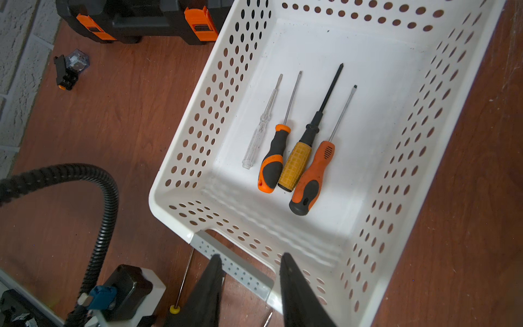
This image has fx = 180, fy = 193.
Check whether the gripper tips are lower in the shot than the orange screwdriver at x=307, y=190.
Yes.
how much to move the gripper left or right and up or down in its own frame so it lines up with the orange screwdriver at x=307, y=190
It's 0.063 m right and 0.031 m down.
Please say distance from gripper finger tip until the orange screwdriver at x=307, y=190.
I estimate 0.125 m.
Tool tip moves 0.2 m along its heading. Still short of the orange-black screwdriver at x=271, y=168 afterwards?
no
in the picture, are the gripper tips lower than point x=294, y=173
Yes.
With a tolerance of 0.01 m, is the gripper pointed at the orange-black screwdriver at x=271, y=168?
no
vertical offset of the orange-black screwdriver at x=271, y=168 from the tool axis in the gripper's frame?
Move 0.020 m down.
